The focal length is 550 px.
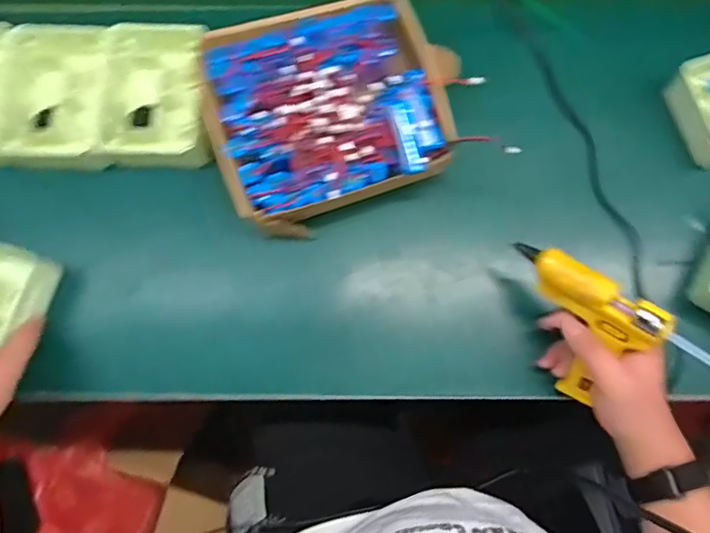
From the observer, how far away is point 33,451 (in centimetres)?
96.9

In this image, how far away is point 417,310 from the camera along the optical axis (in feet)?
2.031

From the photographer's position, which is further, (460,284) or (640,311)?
(460,284)

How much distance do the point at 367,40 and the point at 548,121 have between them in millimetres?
211

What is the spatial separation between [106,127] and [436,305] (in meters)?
0.408

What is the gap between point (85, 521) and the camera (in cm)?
96.3

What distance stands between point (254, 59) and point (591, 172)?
1.199 feet

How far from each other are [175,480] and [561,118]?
83.4 cm

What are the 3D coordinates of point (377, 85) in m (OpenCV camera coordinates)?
(0.023, -0.177, 0.533)

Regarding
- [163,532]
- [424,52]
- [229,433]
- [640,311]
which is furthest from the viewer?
[229,433]

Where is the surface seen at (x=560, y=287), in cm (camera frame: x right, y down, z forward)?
(17.9, 1.8, 46.6)

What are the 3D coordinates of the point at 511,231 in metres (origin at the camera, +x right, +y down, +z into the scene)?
(0.174, -0.038, 0.594)

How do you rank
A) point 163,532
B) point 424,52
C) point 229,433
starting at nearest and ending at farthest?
point 424,52
point 163,532
point 229,433

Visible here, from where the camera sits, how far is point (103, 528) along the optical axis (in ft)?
3.207

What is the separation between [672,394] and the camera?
0.521 m

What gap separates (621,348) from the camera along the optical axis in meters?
0.456

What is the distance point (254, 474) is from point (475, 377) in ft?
0.948

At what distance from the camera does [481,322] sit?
600mm

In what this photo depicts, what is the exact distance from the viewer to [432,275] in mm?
615

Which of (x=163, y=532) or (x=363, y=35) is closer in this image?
(x=363, y=35)

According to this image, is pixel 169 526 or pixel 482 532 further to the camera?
pixel 169 526

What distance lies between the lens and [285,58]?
1.793ft

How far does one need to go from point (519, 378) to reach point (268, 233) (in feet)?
1.008
